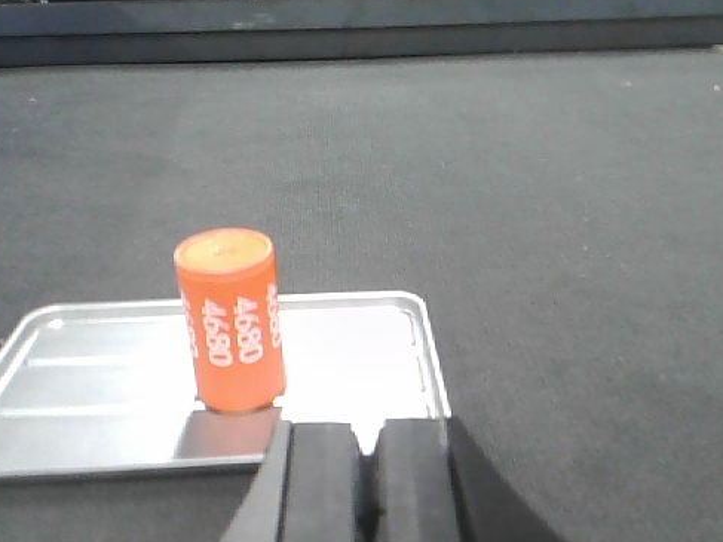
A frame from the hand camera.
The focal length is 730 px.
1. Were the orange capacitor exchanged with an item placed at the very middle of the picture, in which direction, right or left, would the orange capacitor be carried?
right
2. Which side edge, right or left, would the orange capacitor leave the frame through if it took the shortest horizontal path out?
left
